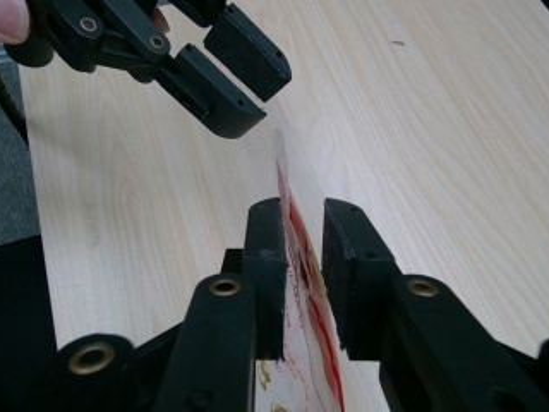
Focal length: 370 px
distance camera to point column 229, row 40: 16 cm
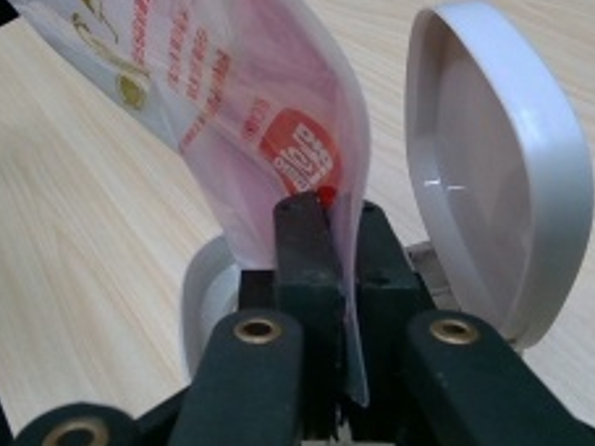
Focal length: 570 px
distance camera to point column 284, row 305: 8 cm
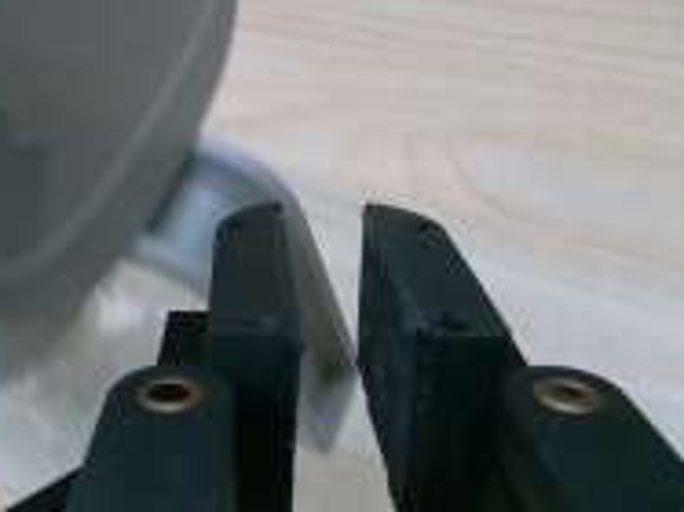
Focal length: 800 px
distance camera to point column 429, row 111: 24 cm
